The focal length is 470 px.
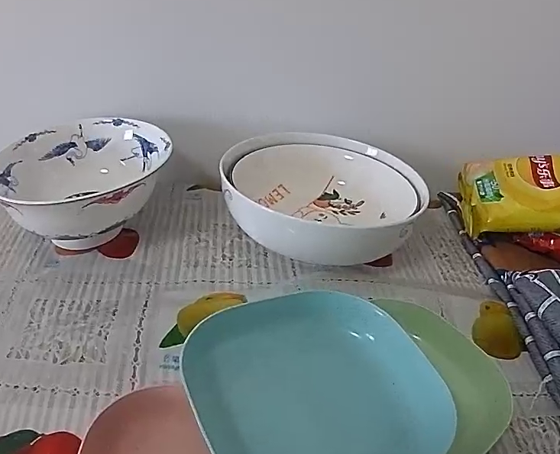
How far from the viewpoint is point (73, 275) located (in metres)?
0.391

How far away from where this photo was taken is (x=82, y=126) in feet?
1.580

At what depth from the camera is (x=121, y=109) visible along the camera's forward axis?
0.505 m

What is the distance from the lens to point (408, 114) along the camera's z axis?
0.549 metres

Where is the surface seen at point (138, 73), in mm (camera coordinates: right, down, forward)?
(-151, -177, 489)

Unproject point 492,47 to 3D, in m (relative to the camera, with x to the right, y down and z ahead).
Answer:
(0.254, -0.235, 0.510)

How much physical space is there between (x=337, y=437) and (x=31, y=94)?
0.482 metres

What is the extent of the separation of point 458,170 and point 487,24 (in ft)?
0.662

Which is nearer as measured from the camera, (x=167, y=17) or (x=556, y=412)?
(x=556, y=412)

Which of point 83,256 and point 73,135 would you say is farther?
point 73,135

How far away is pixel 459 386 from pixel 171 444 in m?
0.215

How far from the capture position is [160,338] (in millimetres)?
335

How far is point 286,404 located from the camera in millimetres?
261

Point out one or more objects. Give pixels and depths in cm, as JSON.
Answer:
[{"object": "green plate", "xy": [471, 383], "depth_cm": 31.7}, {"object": "blue-patterned bowl", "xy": [78, 185], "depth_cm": 48.2}, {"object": "blue plate", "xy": [318, 398], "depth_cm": 26.6}, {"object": "white lemon-print bowl", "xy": [322, 204], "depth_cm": 50.5}]

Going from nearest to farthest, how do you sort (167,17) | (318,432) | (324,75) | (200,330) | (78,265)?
(318,432) < (200,330) < (78,265) < (167,17) < (324,75)

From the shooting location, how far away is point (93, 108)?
499 mm

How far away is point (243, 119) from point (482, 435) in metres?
0.408

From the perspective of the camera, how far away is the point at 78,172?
0.484 meters
